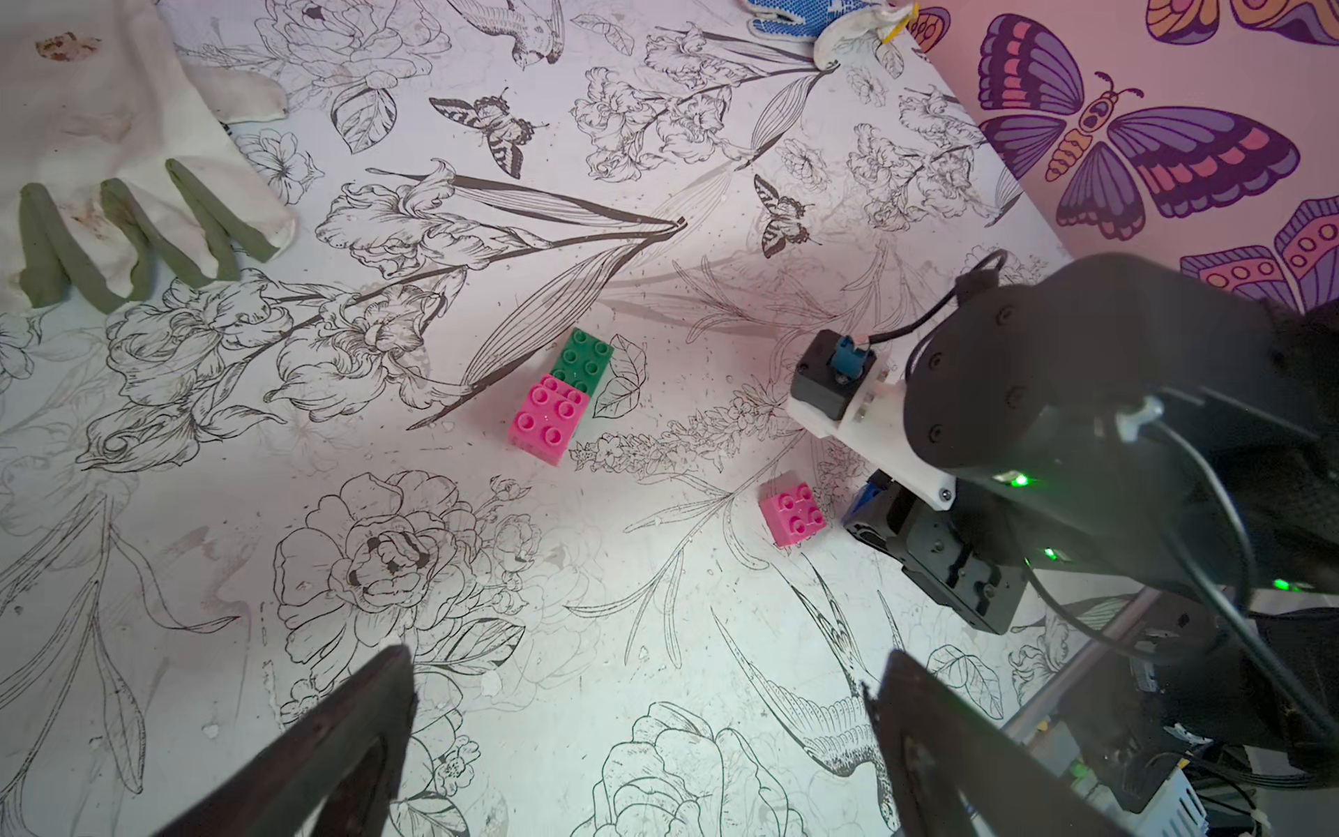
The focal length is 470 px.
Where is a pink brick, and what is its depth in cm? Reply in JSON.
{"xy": [792, 515], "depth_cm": 31.8}
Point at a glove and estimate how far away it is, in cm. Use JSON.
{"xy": [127, 178], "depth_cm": 28.7}
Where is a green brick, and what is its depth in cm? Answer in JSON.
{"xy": [583, 358], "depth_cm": 31.6}
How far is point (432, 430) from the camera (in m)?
0.296
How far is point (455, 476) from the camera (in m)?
0.290
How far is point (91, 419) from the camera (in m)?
0.253
